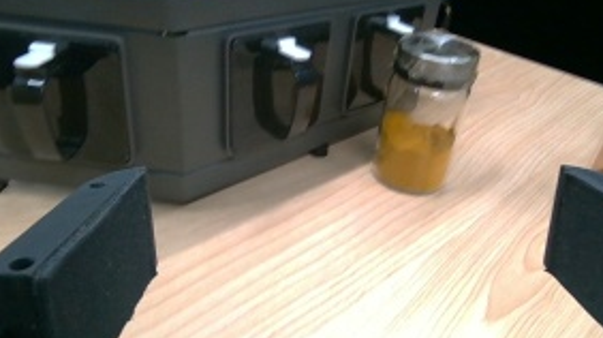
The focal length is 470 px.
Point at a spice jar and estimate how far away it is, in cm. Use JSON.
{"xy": [437, 58], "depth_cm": 29.6}
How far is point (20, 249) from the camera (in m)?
0.067
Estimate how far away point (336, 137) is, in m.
0.402
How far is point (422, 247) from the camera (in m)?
0.305
